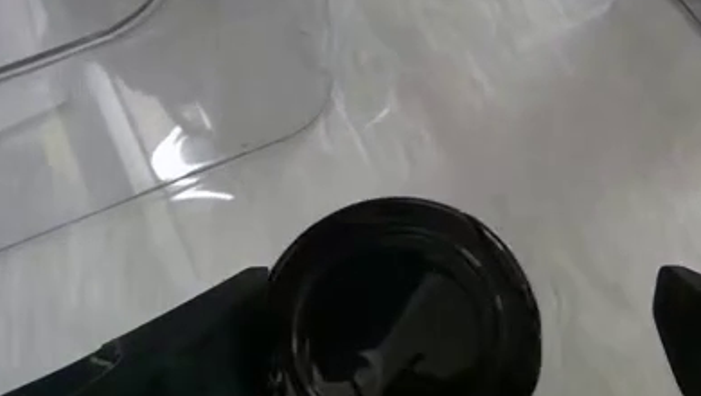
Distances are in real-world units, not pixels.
Pixel <189, 195> and pixel <450, 92> sit about 10.7 cm from each other.
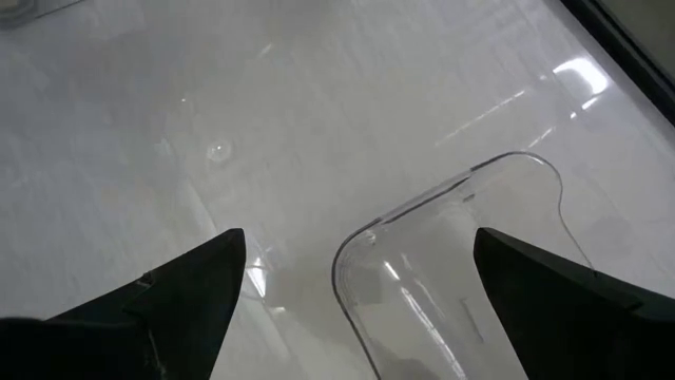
Pixel <334, 290> and pixel <41, 279> sit about 25.8 cm from each other.
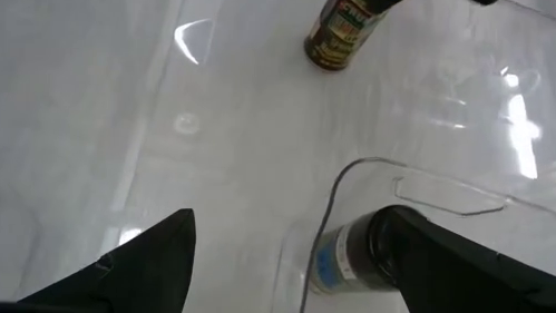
Pixel <438, 143> and pixel <249, 6> sit about 23.3 cm from each other.
